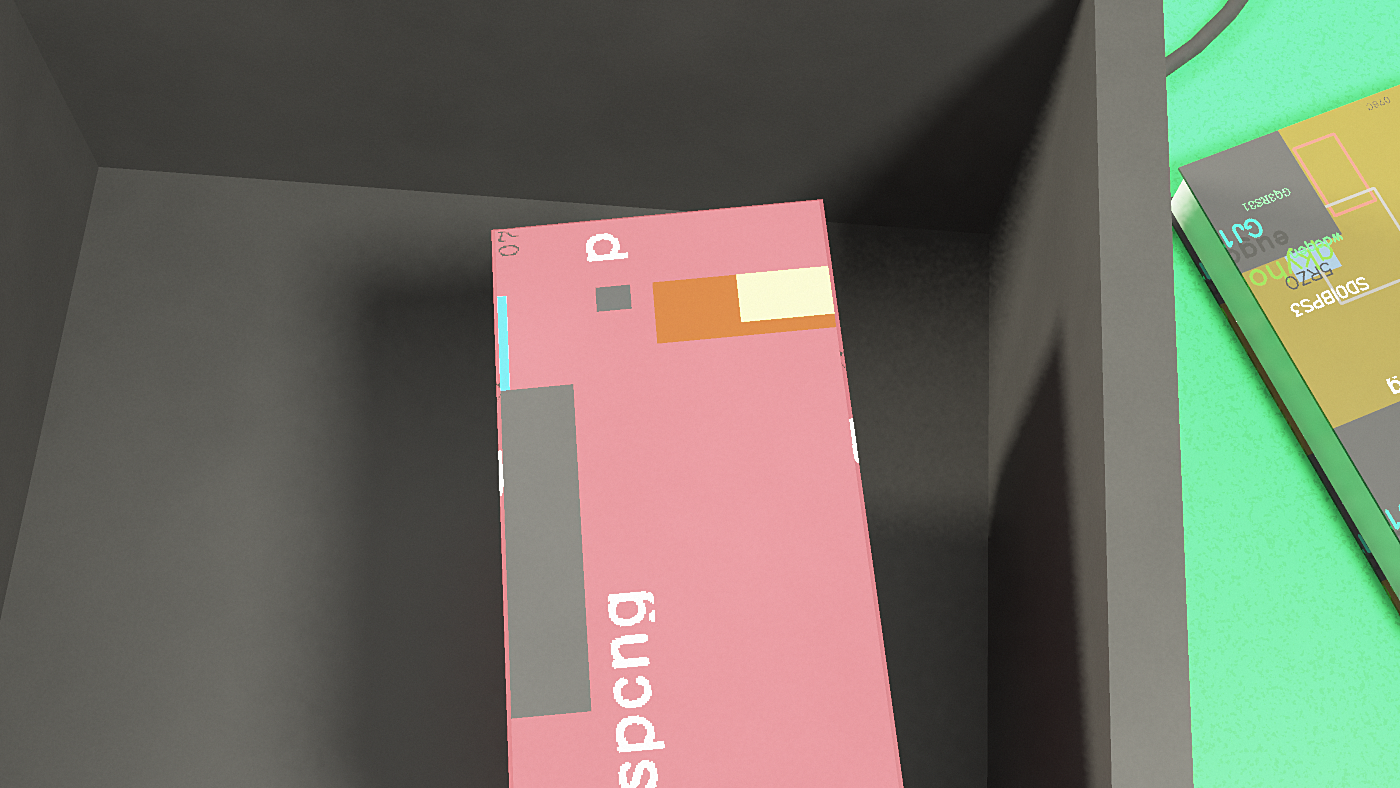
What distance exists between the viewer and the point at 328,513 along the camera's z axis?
0.452m

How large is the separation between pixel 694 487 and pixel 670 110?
0.136 m

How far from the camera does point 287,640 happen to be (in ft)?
1.442

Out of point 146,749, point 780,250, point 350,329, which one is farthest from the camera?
point 350,329

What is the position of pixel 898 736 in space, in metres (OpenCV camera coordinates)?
(0.046, 0.080, 0.436)

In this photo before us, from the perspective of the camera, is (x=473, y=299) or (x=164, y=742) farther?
(x=473, y=299)

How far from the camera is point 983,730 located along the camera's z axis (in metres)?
0.438

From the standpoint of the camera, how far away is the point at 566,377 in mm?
348

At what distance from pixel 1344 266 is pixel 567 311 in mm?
221

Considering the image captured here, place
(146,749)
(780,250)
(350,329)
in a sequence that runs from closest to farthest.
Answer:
(780,250) → (146,749) → (350,329)

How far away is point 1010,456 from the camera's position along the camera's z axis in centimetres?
43.4

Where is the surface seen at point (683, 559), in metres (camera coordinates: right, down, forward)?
(-0.003, 0.029, 0.329)

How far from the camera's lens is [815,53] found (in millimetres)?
417

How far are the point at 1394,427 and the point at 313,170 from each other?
0.277 m

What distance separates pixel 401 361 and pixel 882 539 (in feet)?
0.417

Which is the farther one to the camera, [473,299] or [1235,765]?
[473,299]

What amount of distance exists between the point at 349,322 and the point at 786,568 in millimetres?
184

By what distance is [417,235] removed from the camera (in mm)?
482

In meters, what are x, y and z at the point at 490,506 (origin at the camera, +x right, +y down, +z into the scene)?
(-0.051, 0.027, 0.454)

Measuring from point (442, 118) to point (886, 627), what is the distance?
0.162m

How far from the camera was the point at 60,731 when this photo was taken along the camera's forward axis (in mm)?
429

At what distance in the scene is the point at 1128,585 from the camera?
33.0 cm
